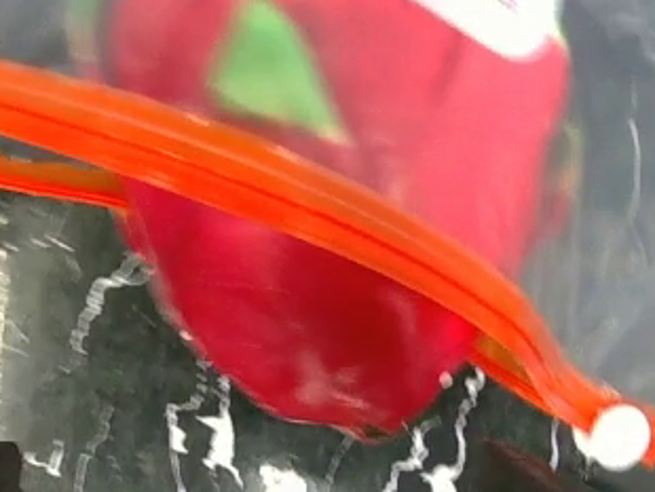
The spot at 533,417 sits 9.3 inches from the camera.
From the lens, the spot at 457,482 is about 9.3 inches away.
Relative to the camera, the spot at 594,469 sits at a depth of 9.4 inches.
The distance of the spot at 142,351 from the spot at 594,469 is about 5.3 inches.
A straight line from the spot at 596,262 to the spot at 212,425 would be 4.6 inches long.
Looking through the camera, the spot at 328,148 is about 5.2 inches away.
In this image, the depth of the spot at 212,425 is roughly 9.1 inches.
